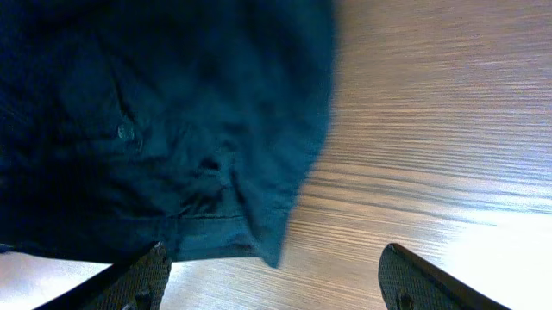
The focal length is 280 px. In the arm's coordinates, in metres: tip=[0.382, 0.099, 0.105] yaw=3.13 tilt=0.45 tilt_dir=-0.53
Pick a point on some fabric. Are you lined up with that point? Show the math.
Fabric: at (173, 141)
Spot straight below the gripper: (337, 171)
Error right in the image ≈ -0.134 m
Error up in the image ≈ 0.015 m
Image right, in the arm's axes = (cos(yaw), sin(yaw)) = (cos(3.13), sin(3.13)) = (-1.000, 0.012)
Image up, in the arm's axes = (-sin(yaw), cos(yaw)) = (-0.012, -1.000)
Move = error right × image right + error up × image up = -0.134 × (-1.000, 0.012) + 0.015 × (-0.012, -1.000) = (0.134, -0.017) m
New position = tip + move = (0.382, 0.099) + (0.134, -0.017) = (0.516, 0.082) m
Length of the move = √(0.134² + (-0.017)²) = 0.135 m
Lined up (within 0.02 m)? 0.135 ≥ 0.02, so no
